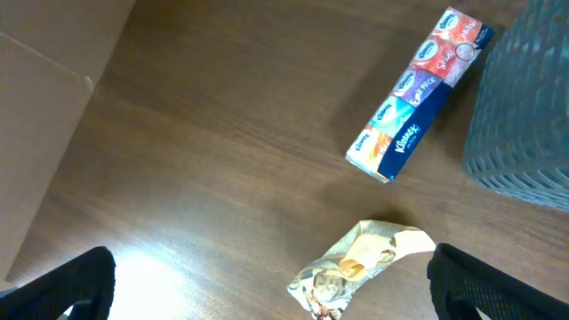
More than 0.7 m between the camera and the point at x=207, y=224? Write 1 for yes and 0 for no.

0

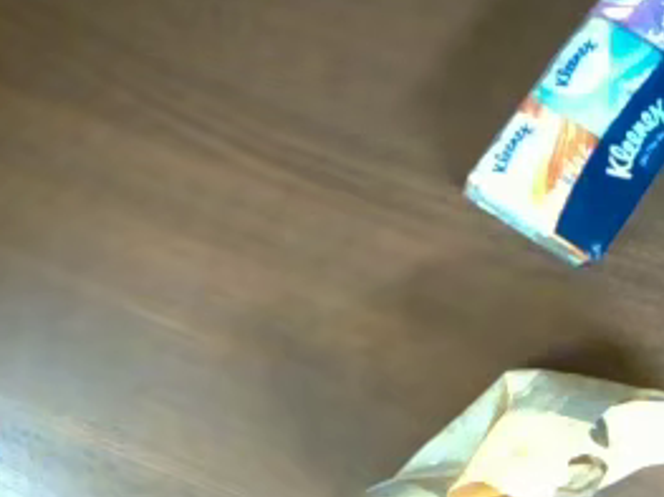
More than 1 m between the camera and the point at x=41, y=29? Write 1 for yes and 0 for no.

0

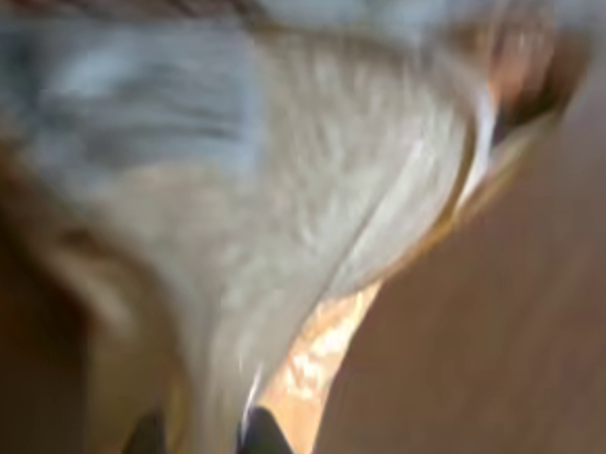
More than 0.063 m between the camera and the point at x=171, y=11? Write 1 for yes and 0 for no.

1

